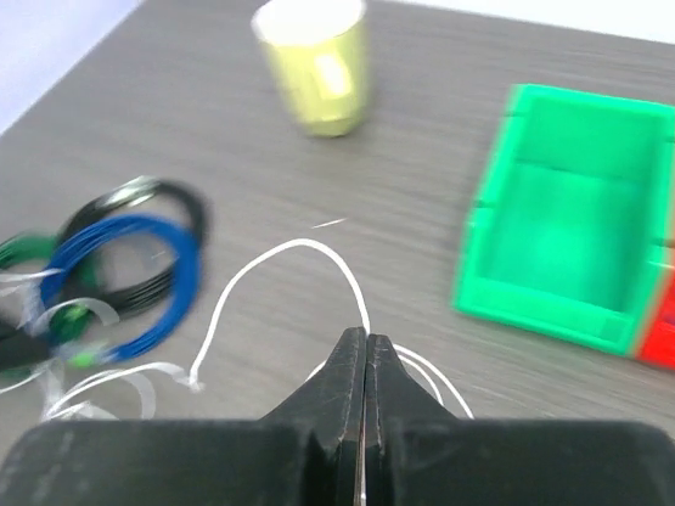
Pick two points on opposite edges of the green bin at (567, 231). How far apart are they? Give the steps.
Real span ≈ 12.1 cm
Opposite edges: (478, 193), (670, 235)
Span in pixels = sqrt((670 - 478)^2 + (235 - 193)^2) = 197 px
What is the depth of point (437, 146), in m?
0.454
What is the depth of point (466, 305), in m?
0.335
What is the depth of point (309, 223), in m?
0.429
